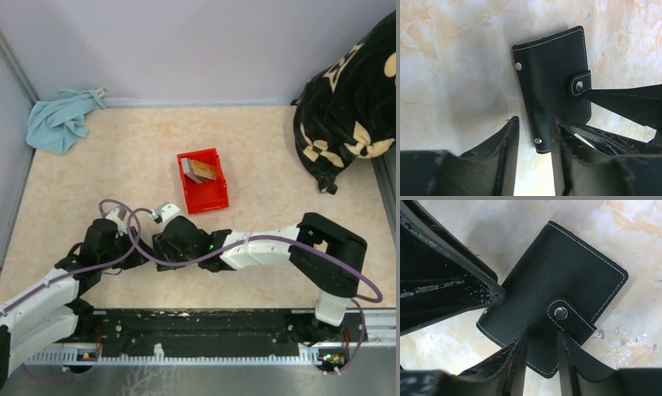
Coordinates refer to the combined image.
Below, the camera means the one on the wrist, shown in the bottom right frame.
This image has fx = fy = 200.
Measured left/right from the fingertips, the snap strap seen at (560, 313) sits 14 millimetres to the right.
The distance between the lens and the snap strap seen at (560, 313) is 153 millimetres.
